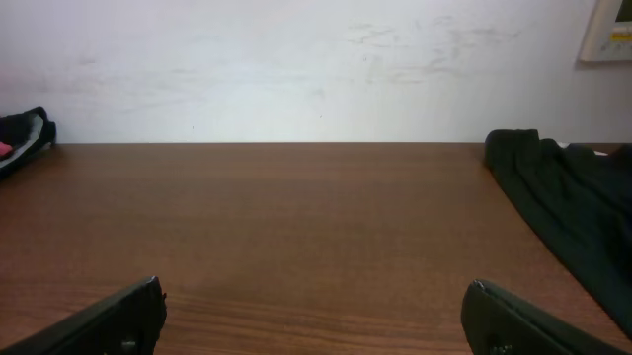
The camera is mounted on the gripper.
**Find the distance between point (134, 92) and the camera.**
63.7 centimeters

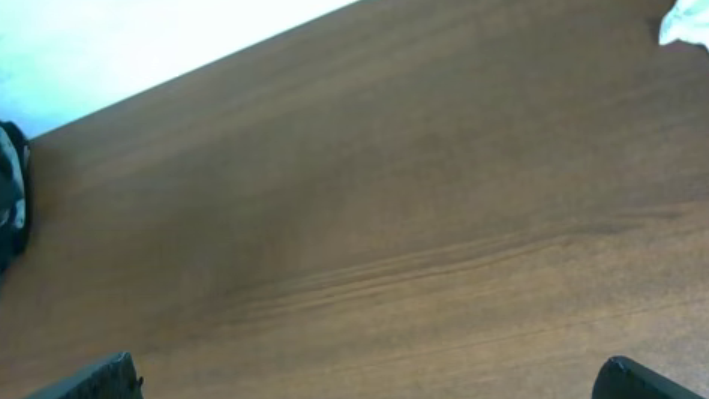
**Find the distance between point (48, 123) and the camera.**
83.0 centimeters

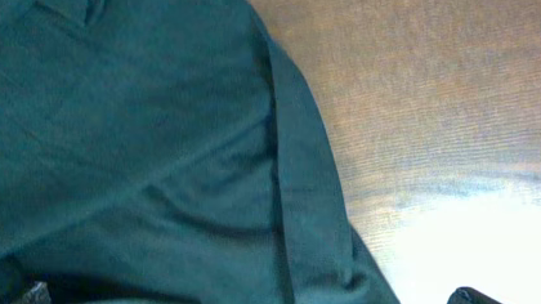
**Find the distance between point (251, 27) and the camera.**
30.1 centimeters

